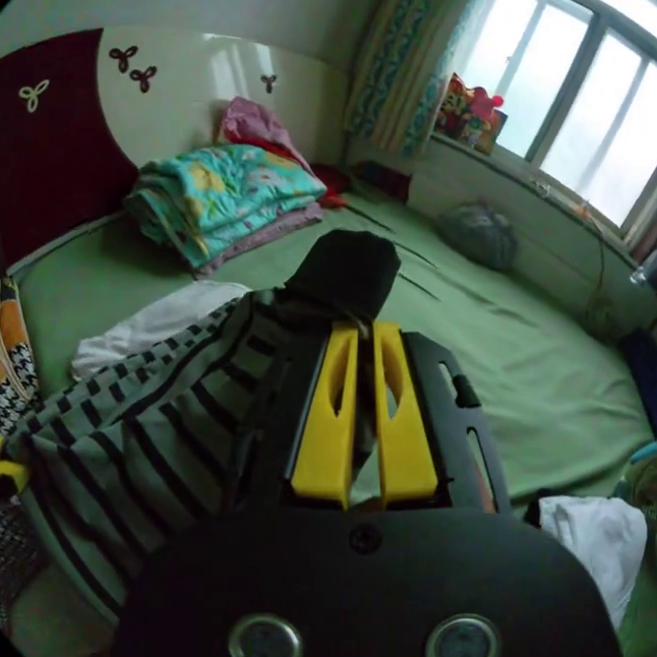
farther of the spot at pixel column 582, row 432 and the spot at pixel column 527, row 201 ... the spot at pixel column 527, row 201
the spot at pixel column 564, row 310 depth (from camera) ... 1.16 metres
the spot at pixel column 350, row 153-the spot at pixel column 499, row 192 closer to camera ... the spot at pixel column 499, row 192
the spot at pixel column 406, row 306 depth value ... 0.81 metres
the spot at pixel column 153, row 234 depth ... 0.65 metres
